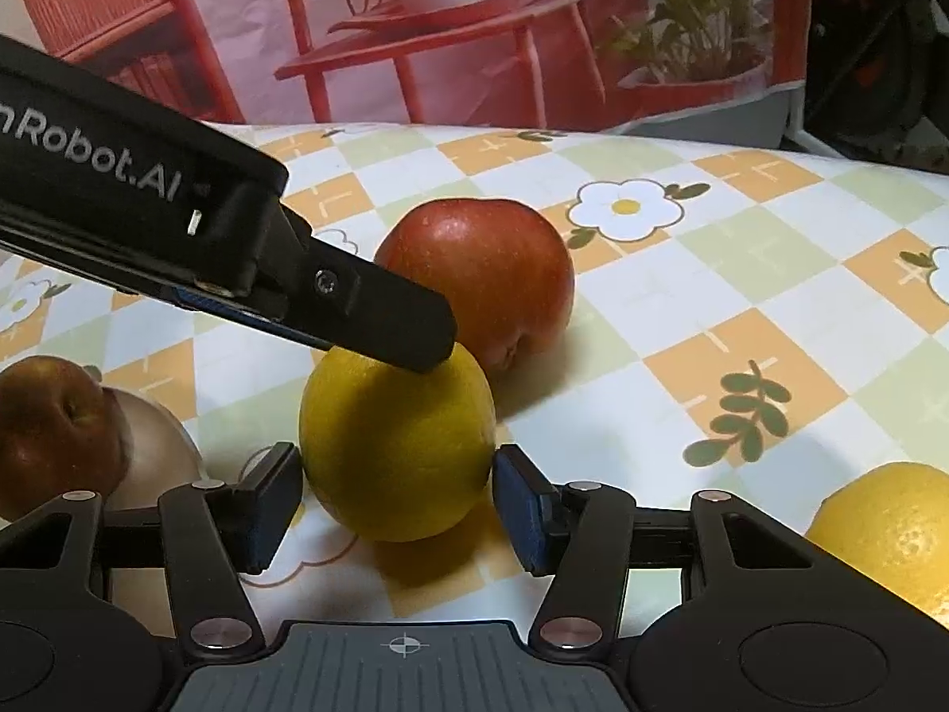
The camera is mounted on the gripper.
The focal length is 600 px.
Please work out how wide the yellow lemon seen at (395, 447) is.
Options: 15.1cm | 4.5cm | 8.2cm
4.5cm

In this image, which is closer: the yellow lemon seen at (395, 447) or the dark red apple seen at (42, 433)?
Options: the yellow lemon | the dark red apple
the yellow lemon

